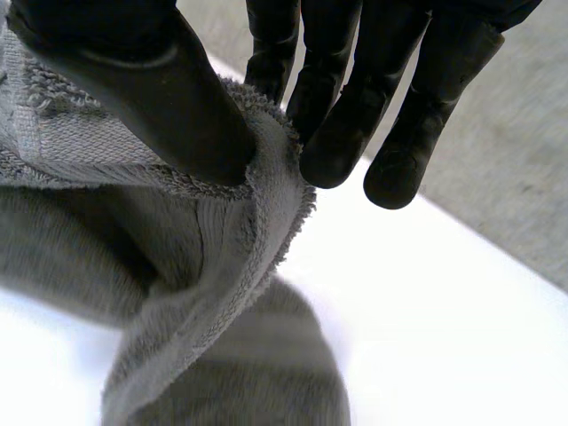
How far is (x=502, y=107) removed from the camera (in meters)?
0.540

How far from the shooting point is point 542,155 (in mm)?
529

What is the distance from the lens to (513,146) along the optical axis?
0.547m

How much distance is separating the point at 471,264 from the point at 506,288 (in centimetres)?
5.5

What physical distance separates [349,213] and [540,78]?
1.122 ft

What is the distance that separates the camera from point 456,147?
59.2 cm

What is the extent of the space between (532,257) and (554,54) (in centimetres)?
31.2

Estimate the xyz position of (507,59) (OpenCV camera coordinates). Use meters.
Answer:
(0.340, -0.226, 0.520)

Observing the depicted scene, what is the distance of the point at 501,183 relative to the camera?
1.866 feet

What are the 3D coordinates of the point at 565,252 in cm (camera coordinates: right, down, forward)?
(45.0, 6.7, 54.7)

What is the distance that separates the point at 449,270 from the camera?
50.0cm

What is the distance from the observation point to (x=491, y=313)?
1.482 feet

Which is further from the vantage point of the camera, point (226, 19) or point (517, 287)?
point (226, 19)

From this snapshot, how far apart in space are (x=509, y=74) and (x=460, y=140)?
11.7 cm

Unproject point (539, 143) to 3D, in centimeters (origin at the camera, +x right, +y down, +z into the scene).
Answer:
(39.3, -10.2, 52.7)

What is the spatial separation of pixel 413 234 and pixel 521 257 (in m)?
0.209

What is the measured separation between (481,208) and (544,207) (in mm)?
87

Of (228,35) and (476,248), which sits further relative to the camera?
(228,35)

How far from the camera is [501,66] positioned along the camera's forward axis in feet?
1.728

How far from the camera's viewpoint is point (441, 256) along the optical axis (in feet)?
1.701

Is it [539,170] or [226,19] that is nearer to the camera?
[539,170]
